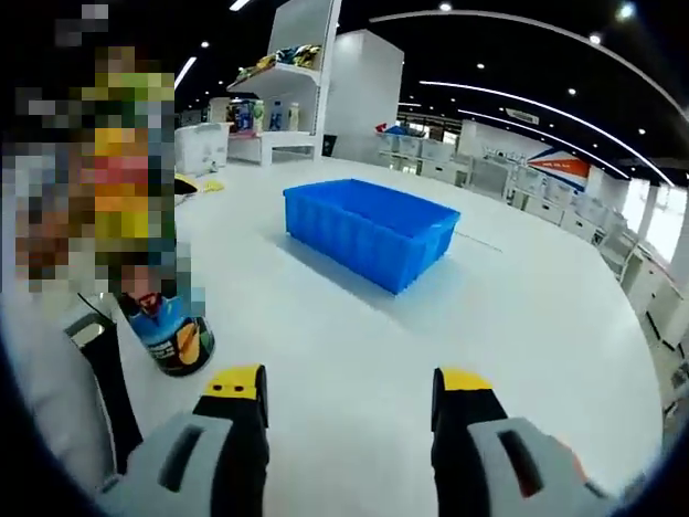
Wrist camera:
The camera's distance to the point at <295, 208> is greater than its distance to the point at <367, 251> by 6.7 centimeters.
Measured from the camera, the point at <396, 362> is 18.1 centimeters away.
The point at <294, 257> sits 31.6 centimeters from the camera.
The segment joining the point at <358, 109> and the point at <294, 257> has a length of 277.9 centimeters.
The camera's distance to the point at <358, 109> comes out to 241.5 centimeters.
